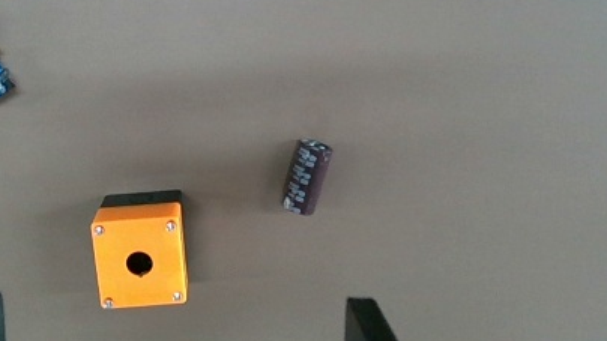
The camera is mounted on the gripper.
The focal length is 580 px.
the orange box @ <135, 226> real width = 0.07 metres.
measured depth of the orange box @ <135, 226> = 0.47 metres.
